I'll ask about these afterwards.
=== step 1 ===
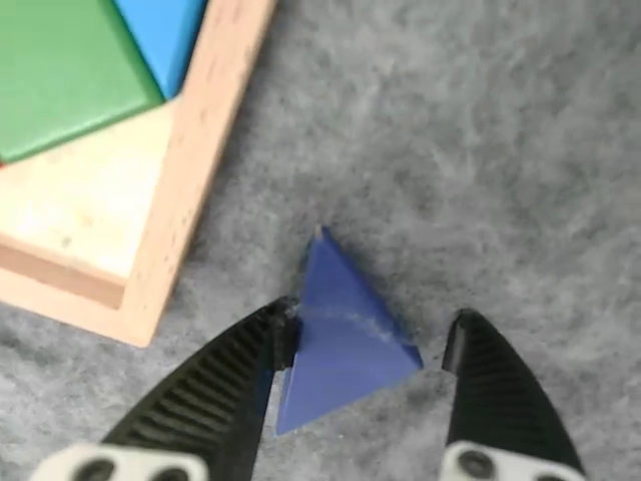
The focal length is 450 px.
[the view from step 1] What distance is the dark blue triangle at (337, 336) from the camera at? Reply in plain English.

Roughly 12.3 cm.

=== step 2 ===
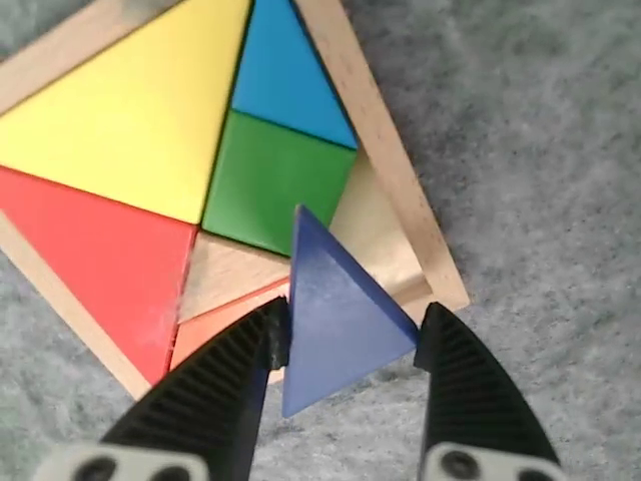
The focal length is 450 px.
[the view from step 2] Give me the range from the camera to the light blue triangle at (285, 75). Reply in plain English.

Maybe 12.5 cm.

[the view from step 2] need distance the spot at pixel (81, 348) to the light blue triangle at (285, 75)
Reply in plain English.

It comes to 13.6 cm.

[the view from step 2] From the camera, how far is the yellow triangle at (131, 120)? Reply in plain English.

Estimated at 13.4 cm.

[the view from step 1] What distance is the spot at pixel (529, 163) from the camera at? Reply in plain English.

10.1 cm, roughly.

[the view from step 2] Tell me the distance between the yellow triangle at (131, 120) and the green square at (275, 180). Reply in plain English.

Just about 4.5 cm.

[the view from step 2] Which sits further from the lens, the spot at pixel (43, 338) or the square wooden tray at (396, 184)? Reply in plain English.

the spot at pixel (43, 338)

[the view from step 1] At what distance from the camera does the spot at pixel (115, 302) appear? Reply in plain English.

Roughly 11.7 cm from the viewpoint.

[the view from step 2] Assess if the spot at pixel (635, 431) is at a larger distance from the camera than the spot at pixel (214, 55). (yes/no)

Yes

